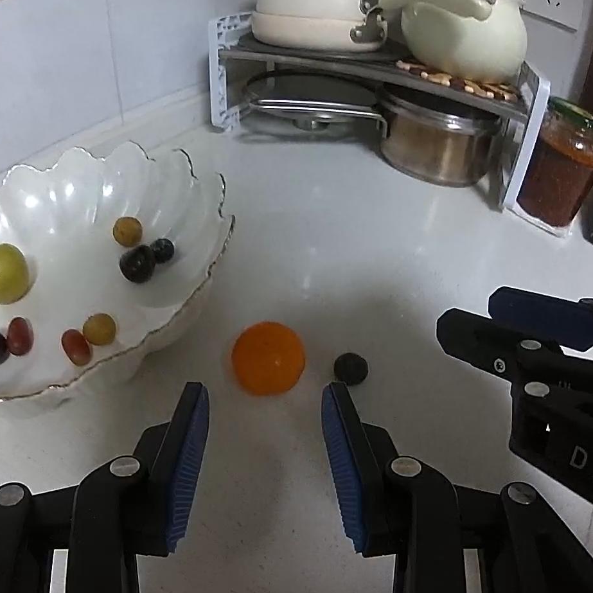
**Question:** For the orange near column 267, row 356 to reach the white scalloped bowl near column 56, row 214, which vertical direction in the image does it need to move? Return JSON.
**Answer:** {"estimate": "up"}

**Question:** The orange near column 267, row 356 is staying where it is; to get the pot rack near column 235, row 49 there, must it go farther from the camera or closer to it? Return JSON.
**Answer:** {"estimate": "closer"}

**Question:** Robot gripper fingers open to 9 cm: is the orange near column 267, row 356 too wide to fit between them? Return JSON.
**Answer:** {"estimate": false}

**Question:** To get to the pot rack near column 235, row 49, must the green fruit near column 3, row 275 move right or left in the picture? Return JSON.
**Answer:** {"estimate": "right"}

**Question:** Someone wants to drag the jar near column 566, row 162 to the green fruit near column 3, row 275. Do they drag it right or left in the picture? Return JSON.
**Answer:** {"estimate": "left"}

